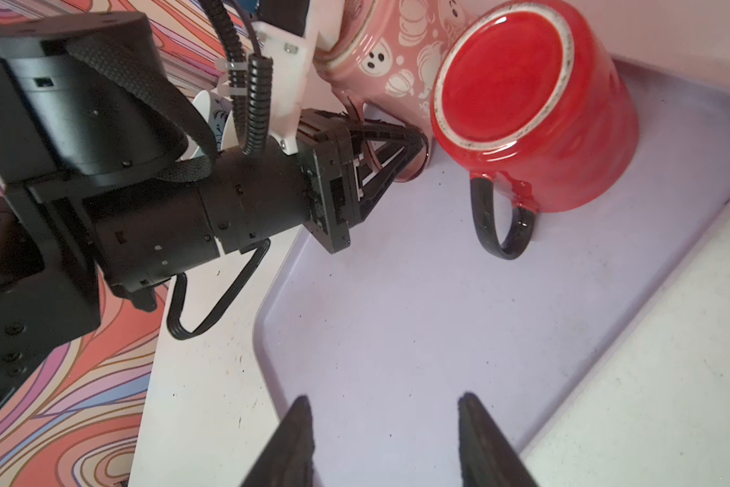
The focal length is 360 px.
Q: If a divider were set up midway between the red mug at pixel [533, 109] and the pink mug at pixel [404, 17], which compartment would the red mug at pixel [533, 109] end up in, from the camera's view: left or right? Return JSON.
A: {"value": "right"}
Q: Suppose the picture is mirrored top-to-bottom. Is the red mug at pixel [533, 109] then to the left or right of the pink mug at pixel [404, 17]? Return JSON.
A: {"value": "right"}
